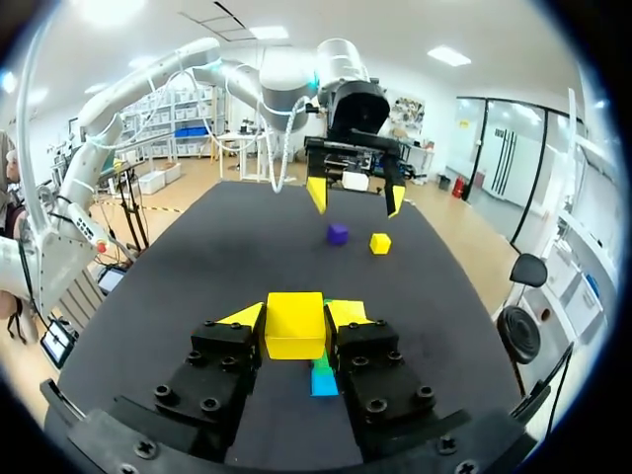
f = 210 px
Prompt: please estimate depth for the yellow cube seen at <294, 327>
Use a full sentence.
Response: The range from the camera to the yellow cube seen at <294, 327> is 0.09 m.

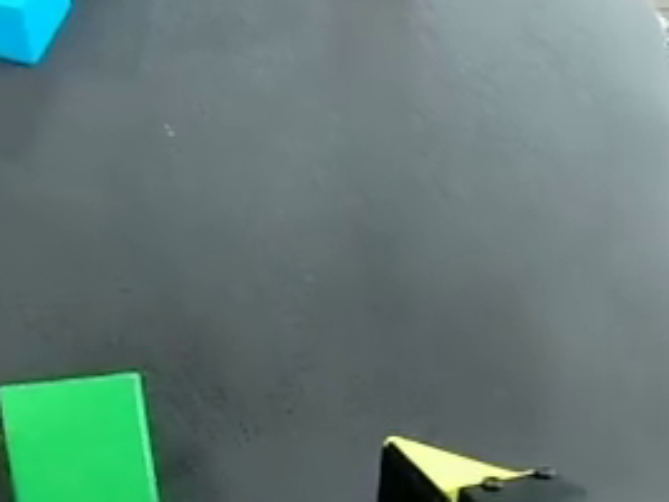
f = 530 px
Prompt: please estimate depth for pixel <566, 382>
Use a full sentence.
Response: The range from the camera to pixel <566, 382> is 0.18 m.

